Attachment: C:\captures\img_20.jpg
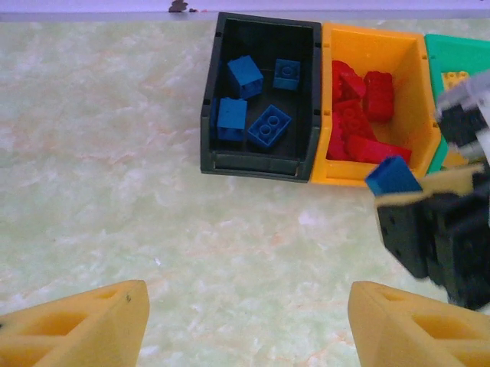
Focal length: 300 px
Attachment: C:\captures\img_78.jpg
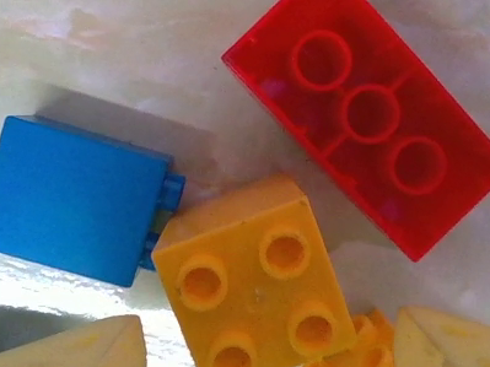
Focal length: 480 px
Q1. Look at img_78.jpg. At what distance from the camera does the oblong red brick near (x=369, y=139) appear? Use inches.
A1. 4.2 in

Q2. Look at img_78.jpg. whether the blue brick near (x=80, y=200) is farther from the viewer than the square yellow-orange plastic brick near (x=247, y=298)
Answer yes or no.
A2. yes

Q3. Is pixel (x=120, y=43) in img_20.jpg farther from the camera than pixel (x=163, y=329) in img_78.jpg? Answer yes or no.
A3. yes

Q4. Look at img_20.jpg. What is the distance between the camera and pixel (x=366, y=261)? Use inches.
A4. 13.1 in

